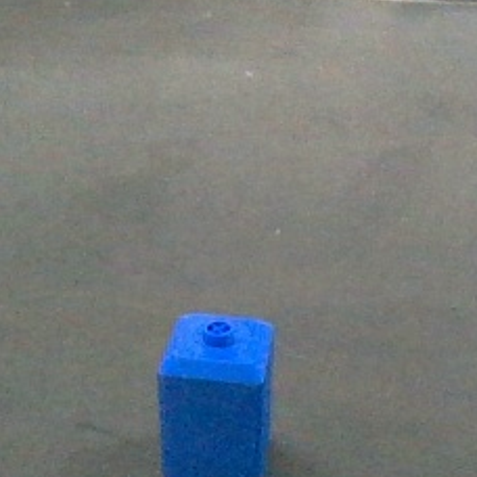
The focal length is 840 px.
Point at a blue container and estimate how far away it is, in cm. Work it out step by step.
Location: (214, 383)
Edge pixels: (160, 404), (269, 408)
Span in pixels = √((269 − 160)² + (408 − 404)²) = 109 px
Physical span ≈ 4.7 cm
Depth = focal length × physical span / span in pixels = 840 × 4.7 / 109 = 36.2 cm
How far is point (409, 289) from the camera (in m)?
0.564
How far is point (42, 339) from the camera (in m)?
0.494
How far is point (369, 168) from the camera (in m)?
0.756
